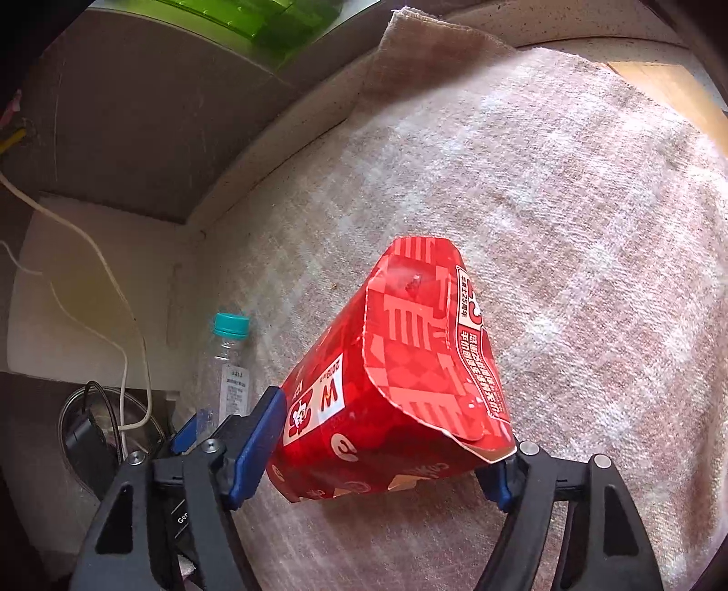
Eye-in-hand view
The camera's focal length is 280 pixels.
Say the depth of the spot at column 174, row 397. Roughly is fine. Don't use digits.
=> Thirty-seven centimetres
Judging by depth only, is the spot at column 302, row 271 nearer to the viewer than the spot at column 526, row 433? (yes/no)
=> No
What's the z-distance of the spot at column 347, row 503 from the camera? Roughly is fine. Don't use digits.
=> Sixteen centimetres
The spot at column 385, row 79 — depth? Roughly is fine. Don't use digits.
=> Seventeen centimetres
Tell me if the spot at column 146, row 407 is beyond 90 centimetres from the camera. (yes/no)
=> No
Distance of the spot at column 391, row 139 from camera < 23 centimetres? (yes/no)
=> Yes
